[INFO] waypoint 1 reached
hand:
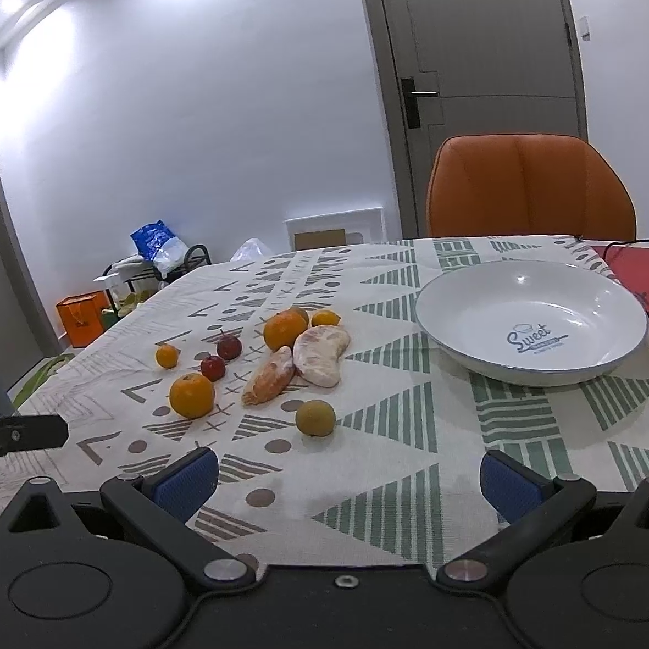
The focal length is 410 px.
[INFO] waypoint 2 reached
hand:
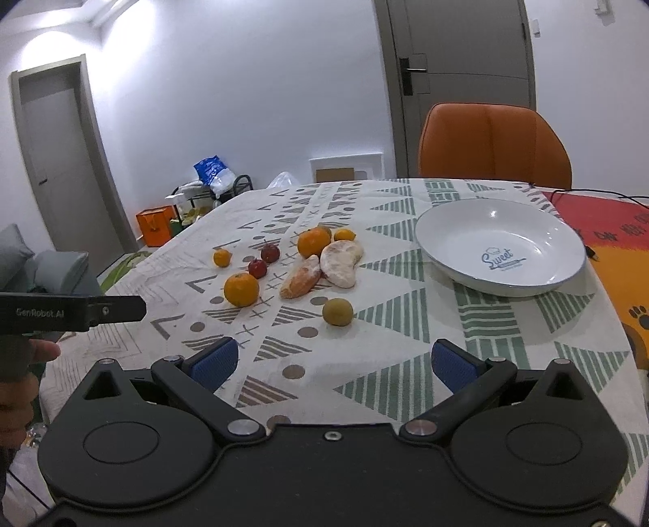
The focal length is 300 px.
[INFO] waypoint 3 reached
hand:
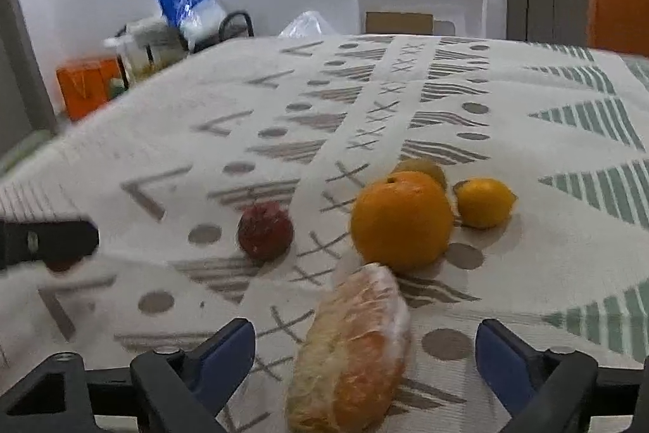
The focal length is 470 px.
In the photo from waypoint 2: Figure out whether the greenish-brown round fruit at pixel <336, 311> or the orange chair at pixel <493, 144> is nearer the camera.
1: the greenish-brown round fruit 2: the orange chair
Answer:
1
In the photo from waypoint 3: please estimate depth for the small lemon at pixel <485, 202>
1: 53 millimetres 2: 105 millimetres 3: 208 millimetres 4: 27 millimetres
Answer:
3
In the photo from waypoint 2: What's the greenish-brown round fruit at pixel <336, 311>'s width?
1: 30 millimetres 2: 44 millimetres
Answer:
1
